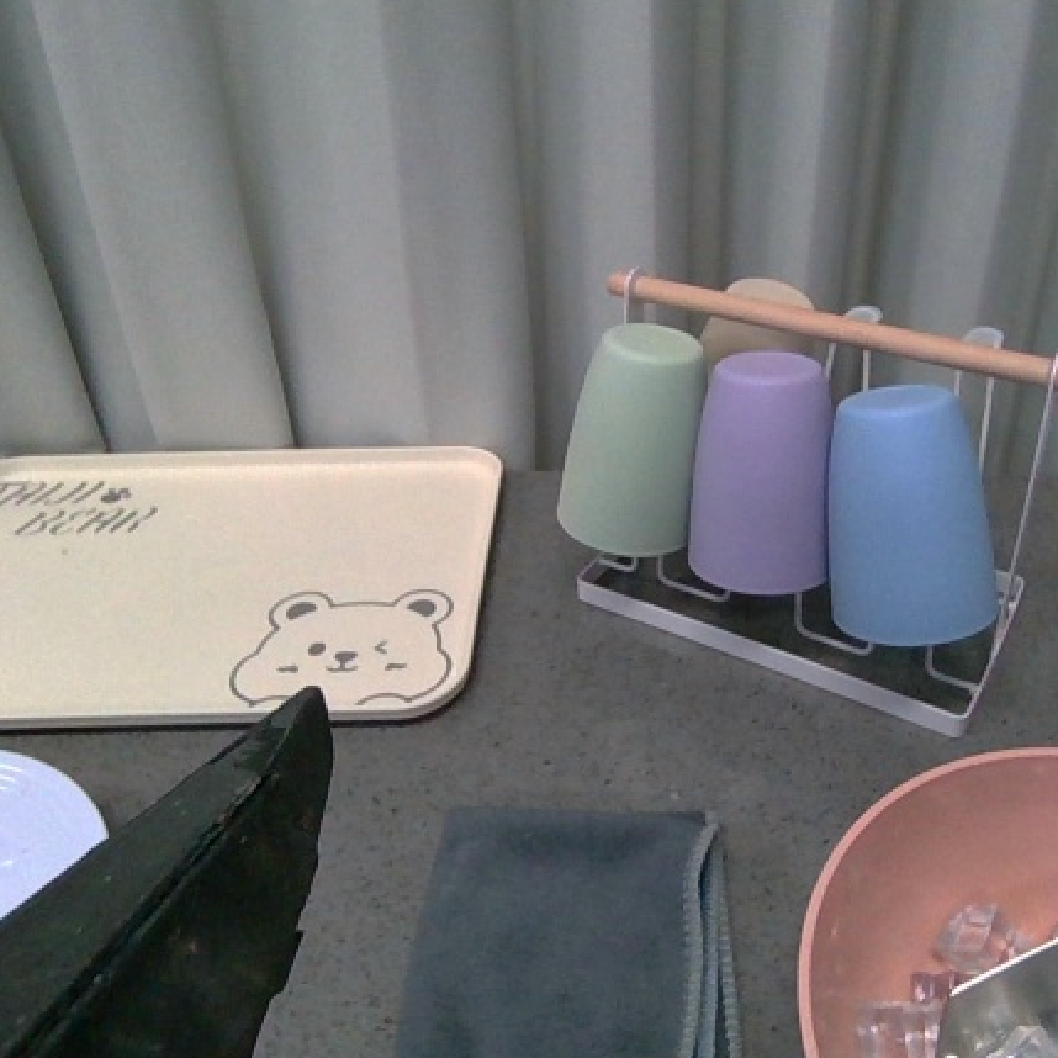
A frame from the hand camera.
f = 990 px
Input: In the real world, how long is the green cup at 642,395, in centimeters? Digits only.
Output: 11.9
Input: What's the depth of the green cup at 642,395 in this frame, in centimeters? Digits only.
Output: 48.4
